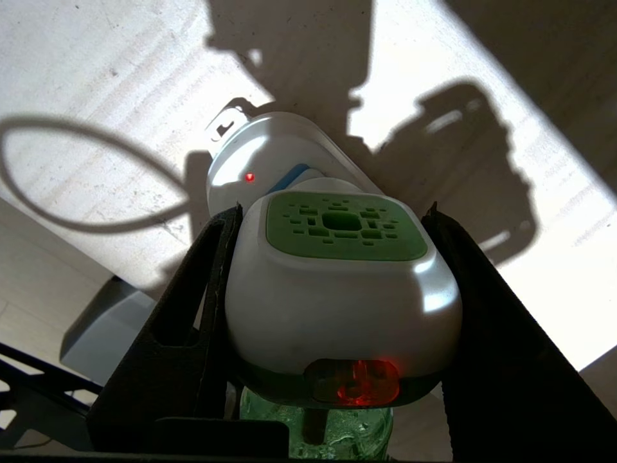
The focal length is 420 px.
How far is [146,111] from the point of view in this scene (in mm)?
185

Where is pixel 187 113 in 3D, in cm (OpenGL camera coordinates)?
(-5.5, 5.3, -18.6)

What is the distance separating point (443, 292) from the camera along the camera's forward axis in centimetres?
8.4

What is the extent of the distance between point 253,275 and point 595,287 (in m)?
0.224

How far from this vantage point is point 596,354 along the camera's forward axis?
24.4 centimetres

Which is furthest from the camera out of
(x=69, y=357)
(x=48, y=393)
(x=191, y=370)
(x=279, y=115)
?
(x=69, y=357)

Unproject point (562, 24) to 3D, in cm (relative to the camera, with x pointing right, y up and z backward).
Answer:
(10.7, 8.7, -17.8)

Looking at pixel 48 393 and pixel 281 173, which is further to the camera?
pixel 48 393

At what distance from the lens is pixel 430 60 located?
0.181 metres

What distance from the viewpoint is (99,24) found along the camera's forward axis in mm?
167

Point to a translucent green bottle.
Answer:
(358, 431)

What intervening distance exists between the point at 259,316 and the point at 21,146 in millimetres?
176

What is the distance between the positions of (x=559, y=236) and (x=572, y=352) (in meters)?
0.078

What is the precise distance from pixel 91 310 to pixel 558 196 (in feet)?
2.836

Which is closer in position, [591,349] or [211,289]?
[211,289]

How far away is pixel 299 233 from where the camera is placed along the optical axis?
8.9cm

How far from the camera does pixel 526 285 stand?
0.228 m

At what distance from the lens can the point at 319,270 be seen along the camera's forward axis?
8.0cm
